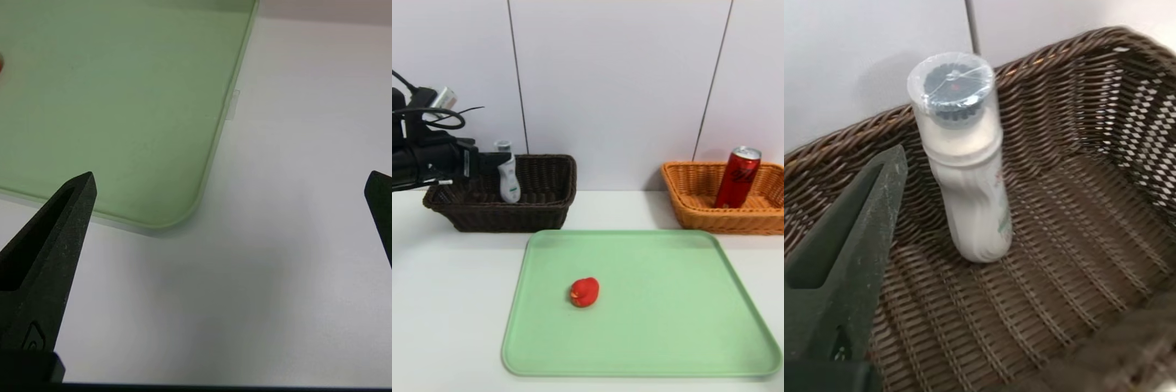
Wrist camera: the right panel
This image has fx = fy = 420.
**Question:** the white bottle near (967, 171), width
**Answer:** Just about 3.7 centimeters.

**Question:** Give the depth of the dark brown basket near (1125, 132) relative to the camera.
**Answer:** The depth is 32.2 centimeters.

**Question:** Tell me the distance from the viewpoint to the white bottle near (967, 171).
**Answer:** Approximately 21.2 centimeters.

